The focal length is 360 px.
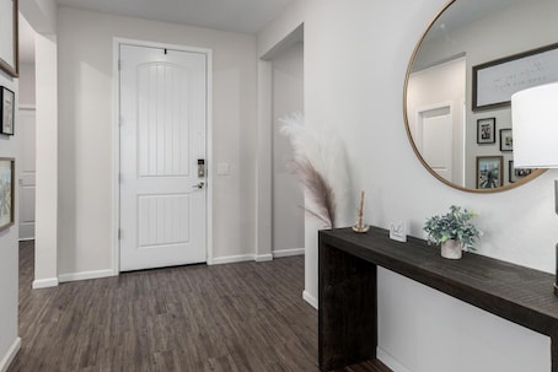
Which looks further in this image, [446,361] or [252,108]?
[252,108]

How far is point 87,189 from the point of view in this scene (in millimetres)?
3727

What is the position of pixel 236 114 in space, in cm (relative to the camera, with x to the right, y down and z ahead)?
(-49, -84, 425)

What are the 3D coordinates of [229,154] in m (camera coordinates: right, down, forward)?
(-0.57, -0.38, 4.25)

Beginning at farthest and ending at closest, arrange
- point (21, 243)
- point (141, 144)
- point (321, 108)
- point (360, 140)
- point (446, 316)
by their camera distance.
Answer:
point (21, 243) > point (141, 144) > point (321, 108) > point (360, 140) > point (446, 316)

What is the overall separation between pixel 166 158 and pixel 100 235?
1002 mm

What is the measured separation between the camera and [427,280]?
1379mm

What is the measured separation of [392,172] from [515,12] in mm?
963

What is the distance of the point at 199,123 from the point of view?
4116 mm

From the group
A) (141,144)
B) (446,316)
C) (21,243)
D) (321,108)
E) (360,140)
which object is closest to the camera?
(446,316)

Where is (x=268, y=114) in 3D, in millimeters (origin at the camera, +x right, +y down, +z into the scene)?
(-119, -844, 4254)

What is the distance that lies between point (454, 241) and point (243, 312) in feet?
6.16

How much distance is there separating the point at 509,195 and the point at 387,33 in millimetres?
1143

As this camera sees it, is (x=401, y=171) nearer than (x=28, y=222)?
Yes

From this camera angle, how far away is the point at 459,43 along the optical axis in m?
1.57

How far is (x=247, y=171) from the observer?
14.2ft

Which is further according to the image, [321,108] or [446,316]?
[321,108]

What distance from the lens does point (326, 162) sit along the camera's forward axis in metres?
2.38

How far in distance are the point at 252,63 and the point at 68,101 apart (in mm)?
1973

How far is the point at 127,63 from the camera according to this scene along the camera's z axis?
12.5 ft

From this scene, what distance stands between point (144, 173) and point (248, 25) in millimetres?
1963

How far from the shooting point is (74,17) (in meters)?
3.58

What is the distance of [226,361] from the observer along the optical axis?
2.22 metres
